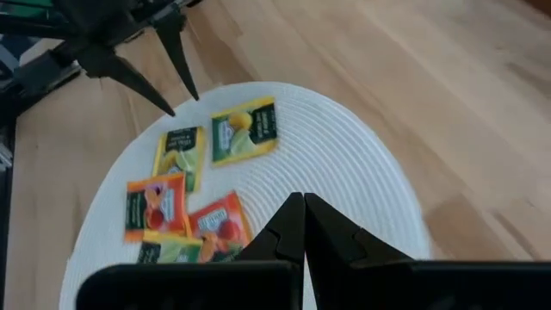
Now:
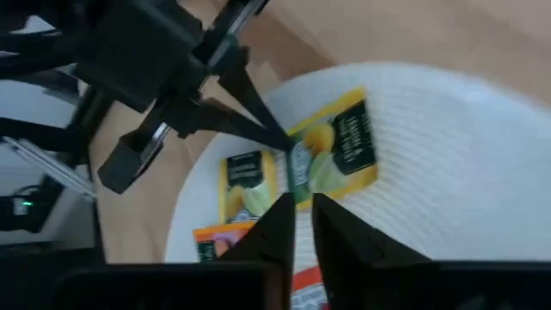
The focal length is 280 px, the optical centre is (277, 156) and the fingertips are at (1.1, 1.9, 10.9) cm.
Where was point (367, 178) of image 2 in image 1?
[269, 147]
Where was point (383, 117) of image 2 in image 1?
[284, 114]
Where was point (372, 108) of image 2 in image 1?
[278, 108]
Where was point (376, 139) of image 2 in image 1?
[279, 125]
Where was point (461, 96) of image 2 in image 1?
[326, 108]
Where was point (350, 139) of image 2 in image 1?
[262, 124]
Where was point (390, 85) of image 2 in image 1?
[290, 97]
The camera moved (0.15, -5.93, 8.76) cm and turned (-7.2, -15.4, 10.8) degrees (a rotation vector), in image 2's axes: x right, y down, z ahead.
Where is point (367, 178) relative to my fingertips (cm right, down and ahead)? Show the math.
Match in image 1: (269, 147)
Lens distortion: small
Without the rotation = (269, 147) rotated by (7.2, 15.4, -10.8) degrees = (341, 105)
Shift in y = 105 - 178 = -73 px
Pixels from centre = 105 - 156 = -51 px
Depth = (focal length * move down - pixels from centre * move ahead) / shift = (280 * (-5.93) - (-51) * 8.76) / (-73) = (-1660.4 - (-446.76)) / (-73) = -1213.64 / (-73) = 16.6 cm
Right of the camera = (x - centre x) * depth / focal length = (367 - 277) * 16.6 / 280 = 5.3 cm
Down from the camera = (y - centre y) * depth / focal length = (178 - 156) * 16.6 / 280 = 1.3 cm
From the fingertips = (right, down, depth) - fingertips = (5.3, 1.3, 16.6) - (1.1, 1.9, 10.9) = (4.2, -0.6, 5.7) cm
Is that point where the fingertips would close? no
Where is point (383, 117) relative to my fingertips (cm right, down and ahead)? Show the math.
Match in image 1: (284, 114)
Lens distortion: small
Without the rotation = (284, 114) rotated by (7.2, 15.4, -10.8) degrees = (350, 67)
Shift in y = 67 - 117 = -50 px
Pixels from centre = 67 - 156 = -89 px
Depth = (focal length * move down - pixels from centre * move ahead) / shift = (280 * (-5.93) - (-89) * 8.76) / (-50) = (-1660.4 - (-779.64)) / (-50) = -880.76 / (-50) = 17.6 cm
Right of the camera = (x - centre x) * depth / focal length = (383 - 277) * 17.6 / 280 = 6.7 cm
Down from the camera = (y - centre y) * depth / focal length = (117 - 156) * 17.6 / 280 = -2.5 cm
From the fingertips = (right, down, depth) - fingertips = (6.7, -2.5, 17.6) - (1.1, 1.9, 10.9) = (5.6, -4.4, 6.7) cm
Is that point where the fingertips would close? no
